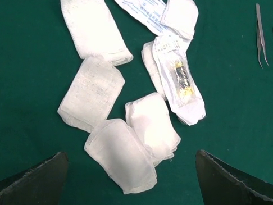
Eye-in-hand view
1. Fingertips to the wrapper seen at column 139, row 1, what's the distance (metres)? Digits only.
0.195
